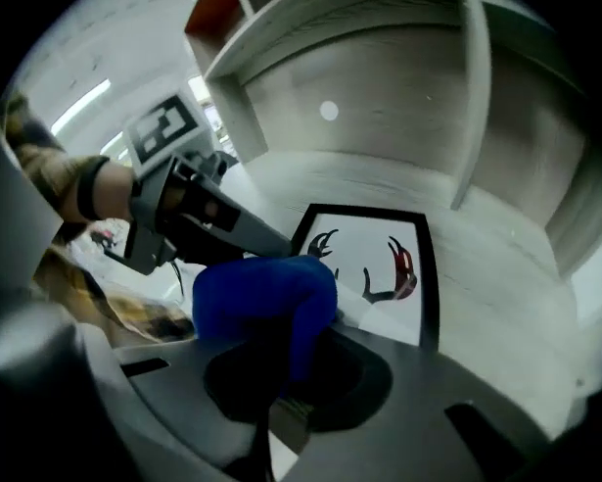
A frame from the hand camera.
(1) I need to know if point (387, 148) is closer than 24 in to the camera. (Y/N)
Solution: Y
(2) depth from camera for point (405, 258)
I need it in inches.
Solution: 5.1
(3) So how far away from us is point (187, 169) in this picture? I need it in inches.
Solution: 3.4
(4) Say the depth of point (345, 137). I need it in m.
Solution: 0.331
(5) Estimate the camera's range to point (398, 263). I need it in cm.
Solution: 12.9
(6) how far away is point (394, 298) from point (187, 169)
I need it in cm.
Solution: 19.3
